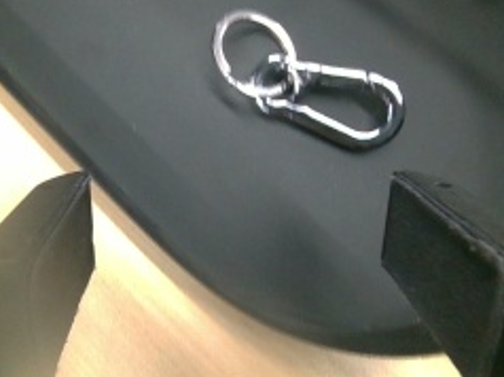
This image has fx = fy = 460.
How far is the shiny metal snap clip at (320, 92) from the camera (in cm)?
15.2
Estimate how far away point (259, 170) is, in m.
0.150
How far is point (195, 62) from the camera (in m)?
0.157
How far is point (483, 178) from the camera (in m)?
0.148
